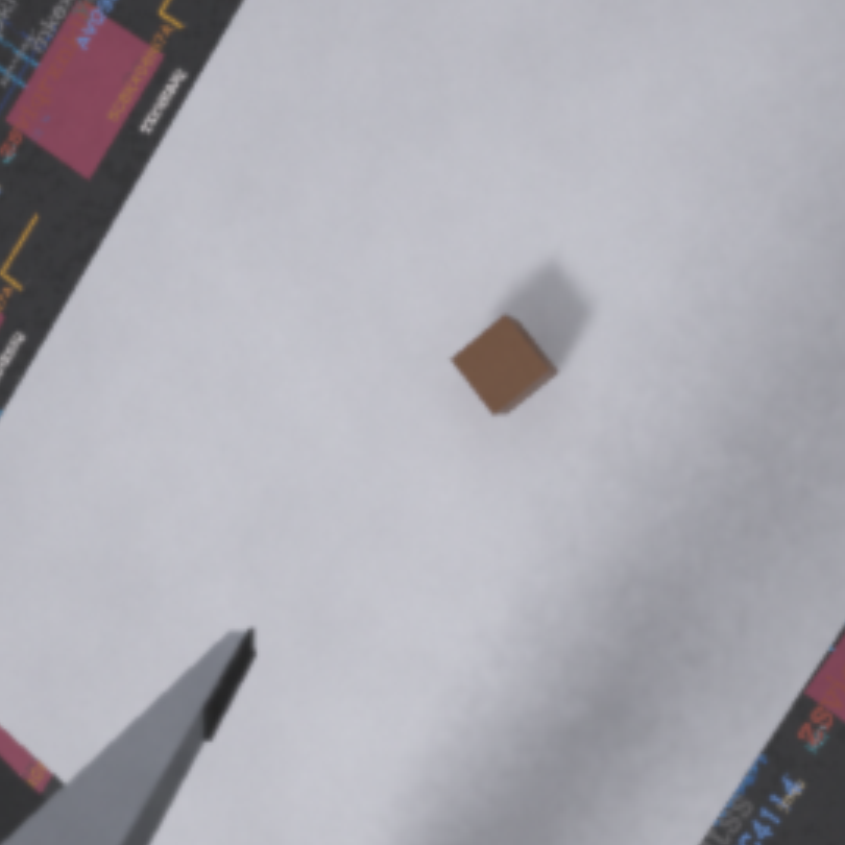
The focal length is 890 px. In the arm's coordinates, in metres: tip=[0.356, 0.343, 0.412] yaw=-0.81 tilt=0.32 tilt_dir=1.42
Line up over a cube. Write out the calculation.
Cube: at (505, 364)
Where the gripper would land: (664, 466)
Gap right in the picture ~ -0.070 m
Gap up in the picture ~ 0.046 m
Picture right, in the arm's axes = (cos(yaw), sin(yaw)) = (cos(-0.81), sin(-0.81)) = (0.689, -0.724)
Picture up, in the arm's axes = (-sin(yaw), cos(yaw)) = (0.724, 0.689)
Move = gap right * picture right + gap up * picture up = -0.070 * (0.689, -0.724) + 0.046 * (0.724, 0.689) = (-0.015, 0.082) m
Goal = tip + move = (0.356, 0.343) + (-0.015, 0.082) = (0.341, 0.425) m
Distance to move = sqrt((-0.015)**2 + 0.082**2) = 0.083 m
Lined up to begin with (within 0.02 m)? 0.083 >= 0.02, so no
